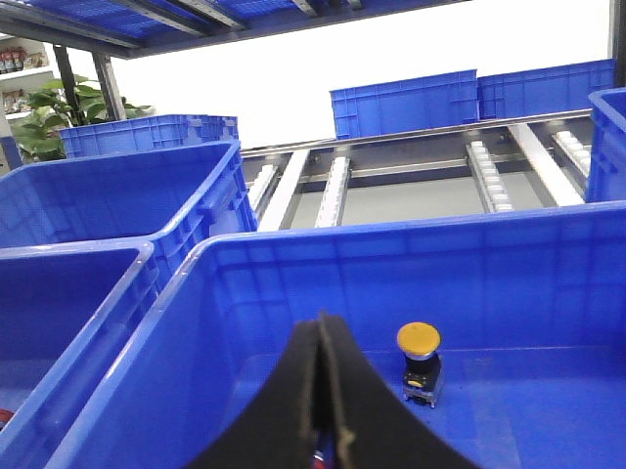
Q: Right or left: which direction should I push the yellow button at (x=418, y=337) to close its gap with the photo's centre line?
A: Left.
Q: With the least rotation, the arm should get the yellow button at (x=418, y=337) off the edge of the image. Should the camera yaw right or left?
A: Left.
